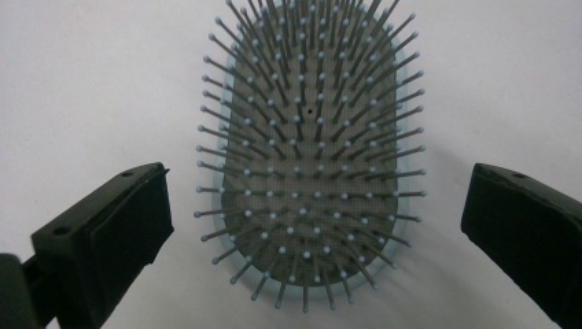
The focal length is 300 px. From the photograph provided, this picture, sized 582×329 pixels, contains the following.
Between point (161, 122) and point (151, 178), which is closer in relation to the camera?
point (151, 178)

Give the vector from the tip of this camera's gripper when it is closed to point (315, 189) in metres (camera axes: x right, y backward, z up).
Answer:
(0.001, -0.003, -0.001)

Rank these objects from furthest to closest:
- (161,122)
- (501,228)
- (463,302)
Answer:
(161,122) → (463,302) → (501,228)

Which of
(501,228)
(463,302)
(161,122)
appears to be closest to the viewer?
(501,228)

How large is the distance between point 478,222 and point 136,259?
9.1 cm

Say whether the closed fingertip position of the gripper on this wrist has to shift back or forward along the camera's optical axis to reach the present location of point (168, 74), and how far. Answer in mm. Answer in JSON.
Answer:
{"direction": "forward", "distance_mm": 25}

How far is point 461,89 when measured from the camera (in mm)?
126

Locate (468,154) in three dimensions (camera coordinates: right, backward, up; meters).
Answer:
(0.073, -0.120, 0.005)

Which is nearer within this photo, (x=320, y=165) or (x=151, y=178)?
(x=151, y=178)

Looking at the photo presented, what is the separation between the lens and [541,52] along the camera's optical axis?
0.415ft

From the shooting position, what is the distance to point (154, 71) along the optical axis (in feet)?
0.45

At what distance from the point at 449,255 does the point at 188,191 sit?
0.11 meters

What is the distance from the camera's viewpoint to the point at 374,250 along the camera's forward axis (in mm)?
111

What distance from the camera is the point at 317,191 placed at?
11.5 centimetres

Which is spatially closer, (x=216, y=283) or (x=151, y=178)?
(x=151, y=178)

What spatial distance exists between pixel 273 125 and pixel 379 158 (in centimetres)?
4.3

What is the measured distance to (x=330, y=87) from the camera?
11.3 centimetres

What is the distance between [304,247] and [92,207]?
72 millimetres

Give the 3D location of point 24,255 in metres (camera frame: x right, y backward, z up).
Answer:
(-0.113, -0.126, -0.038)

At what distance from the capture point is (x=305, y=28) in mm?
109

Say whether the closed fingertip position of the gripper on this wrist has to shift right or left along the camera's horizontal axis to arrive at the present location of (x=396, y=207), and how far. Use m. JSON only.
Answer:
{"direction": "right", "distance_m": 0.032}

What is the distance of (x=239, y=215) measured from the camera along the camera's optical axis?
0.12 meters

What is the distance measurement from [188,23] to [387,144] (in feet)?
0.35

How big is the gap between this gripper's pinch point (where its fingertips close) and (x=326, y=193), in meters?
0.006

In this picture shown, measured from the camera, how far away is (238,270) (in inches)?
4.65

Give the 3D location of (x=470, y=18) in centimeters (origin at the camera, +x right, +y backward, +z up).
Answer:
(8.1, -13.2, 6.6)

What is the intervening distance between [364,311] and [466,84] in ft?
0.34
